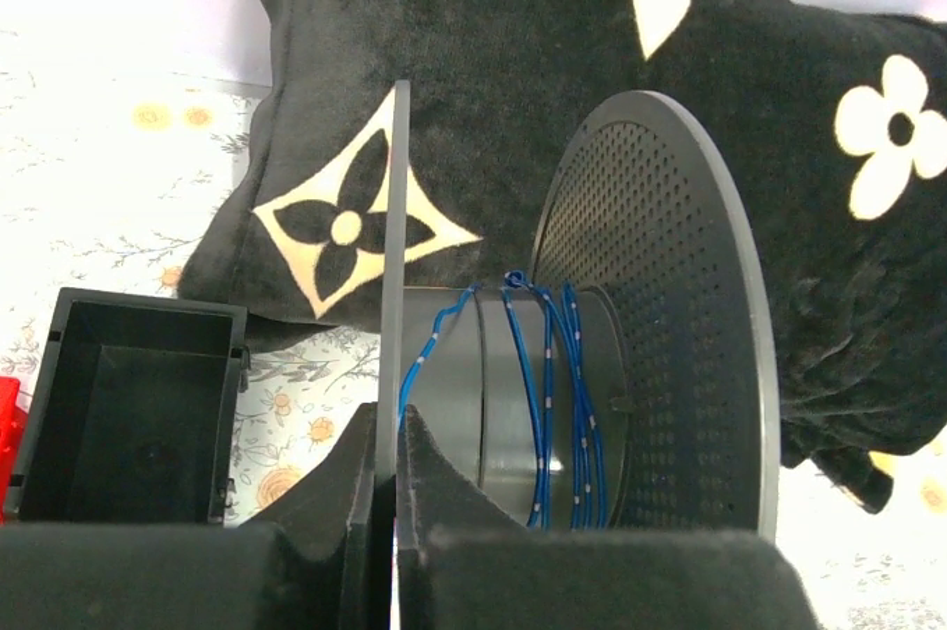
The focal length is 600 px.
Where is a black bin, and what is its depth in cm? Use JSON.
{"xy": [127, 439], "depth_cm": 42.8}
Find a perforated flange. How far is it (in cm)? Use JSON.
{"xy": [645, 236], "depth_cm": 14.6}
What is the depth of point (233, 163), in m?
0.54
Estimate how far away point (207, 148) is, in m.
0.54
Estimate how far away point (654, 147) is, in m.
0.14
